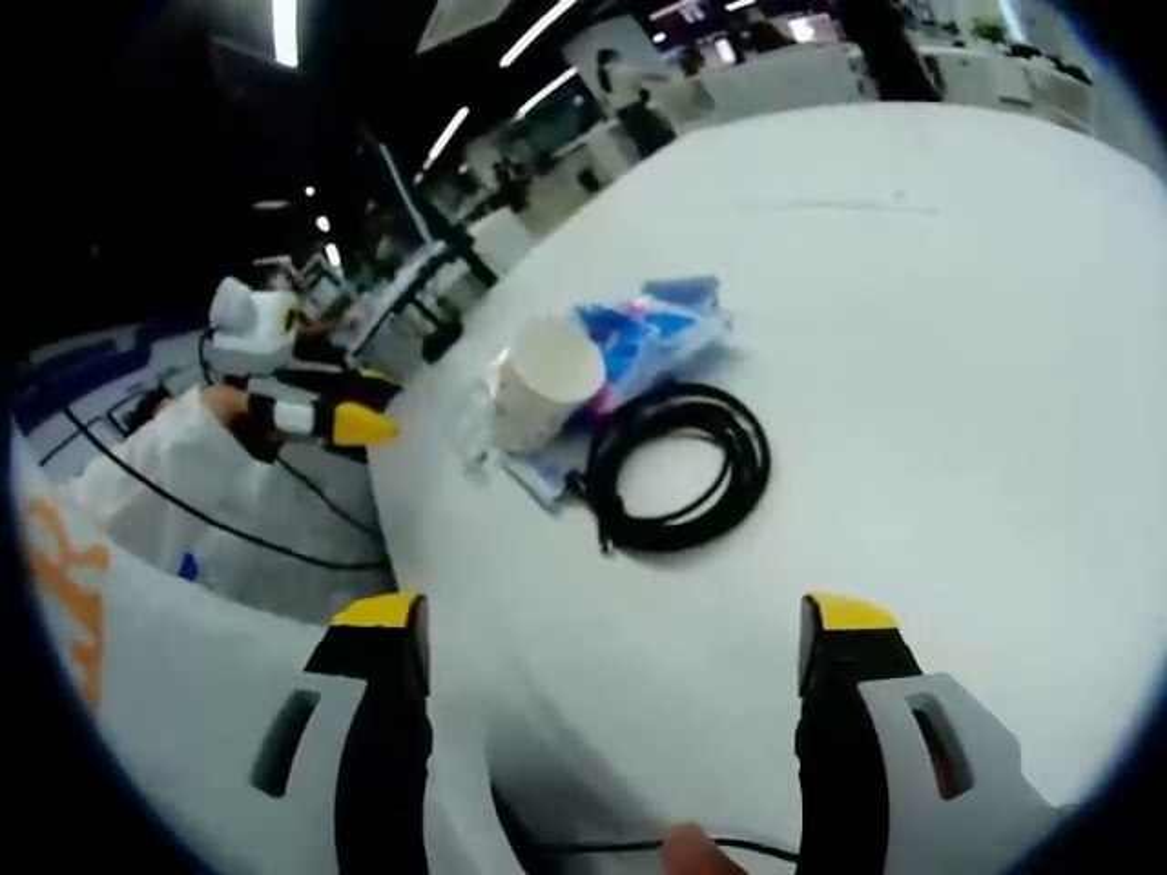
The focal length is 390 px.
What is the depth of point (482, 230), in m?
1.85
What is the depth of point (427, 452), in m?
0.45
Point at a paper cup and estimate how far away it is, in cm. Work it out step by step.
Location: (553, 365)
Edge pixels: (507, 352), (568, 414)
Size in the image = sqrt((568 - 507)^2 + (414 - 352)^2) = 87 px
True size ≈ 5.4 cm
Distance from the camera = focal length * true size / size in the image = 390 * 5.4 / 87 = 24.2 cm
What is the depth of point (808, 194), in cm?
34.7
